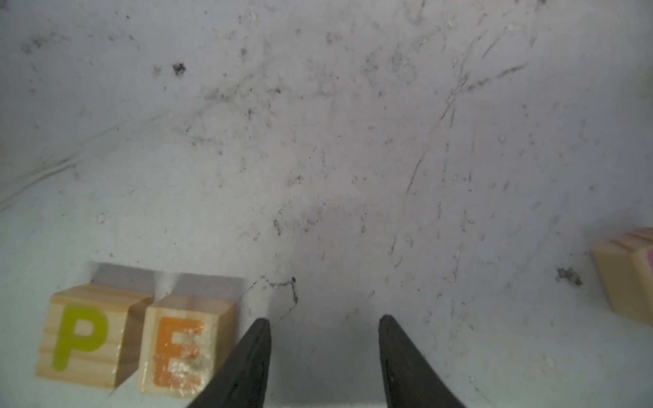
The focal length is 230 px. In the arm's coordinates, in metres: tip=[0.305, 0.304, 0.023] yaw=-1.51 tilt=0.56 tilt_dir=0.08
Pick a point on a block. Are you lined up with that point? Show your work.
Block: at (89, 352)
Where the gripper would land: (324, 323)
Error right in the picture ≈ -0.088 m
Error up in the picture ≈ -0.004 m
Picture right, in the arm's axes = (cos(yaw), sin(yaw)) = (cos(-1.51), sin(-1.51)) = (0.061, -0.998)
Picture up, in the arm's axes = (-sin(yaw), cos(yaw)) = (0.998, 0.061)
Move = error right × picture right + error up × picture up = -0.088 × (0.061, -0.998) + (-0.004) × (0.998, 0.061) = (-0.009, 0.088) m
Target = tip + move = (0.305, 0.304) + (-0.009, 0.088) = (0.296, 0.392) m
Length of the move = √((-0.009)² + 0.088²) = 0.088 m
Lined up (within 0.02 m)? 0.088 ≥ 0.02, so no
